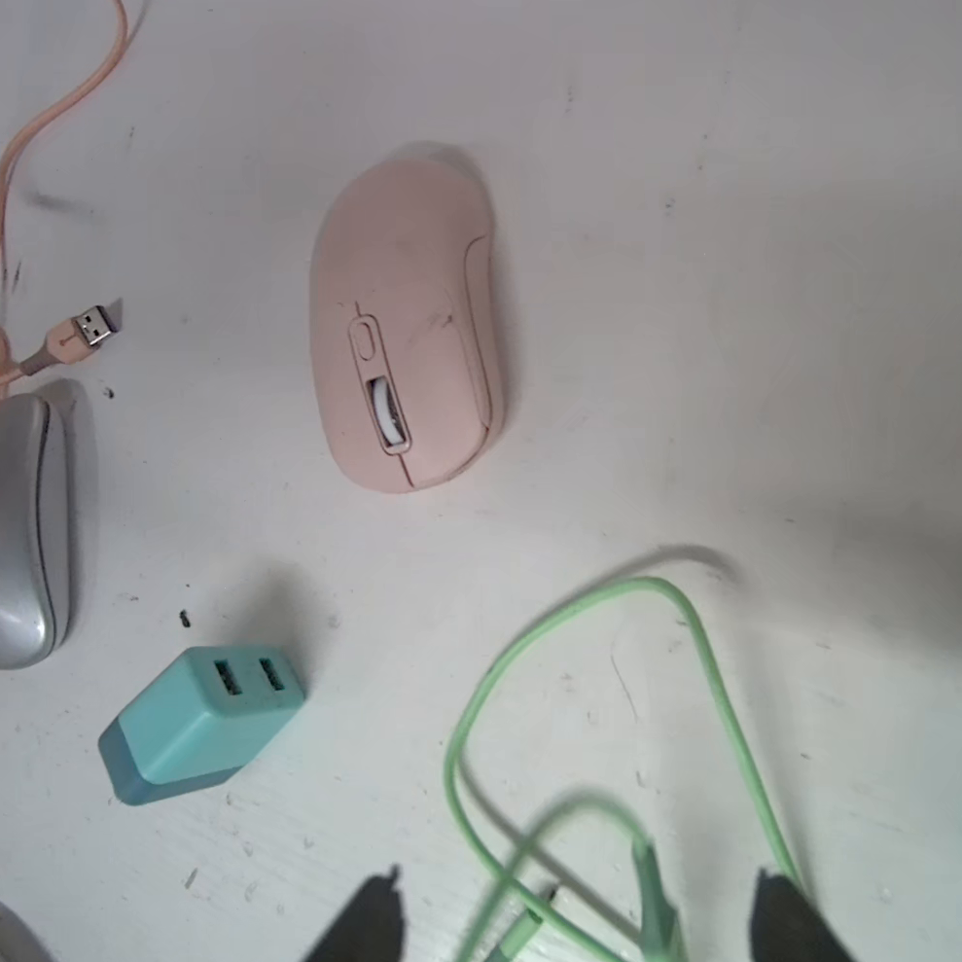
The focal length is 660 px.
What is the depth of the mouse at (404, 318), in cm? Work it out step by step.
True size ≈ 10.3 cm
Edges: (394, 159), (415, 489)
Size in the image = √((415 − 394)² + (489 − 159)²) = 331 px
Distance = focal length × true size ÷ size in the image = 660 × 10.3 ÷ 331 = 20.5 cm
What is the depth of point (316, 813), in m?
0.225
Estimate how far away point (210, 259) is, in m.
0.273
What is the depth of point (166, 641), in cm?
25.9
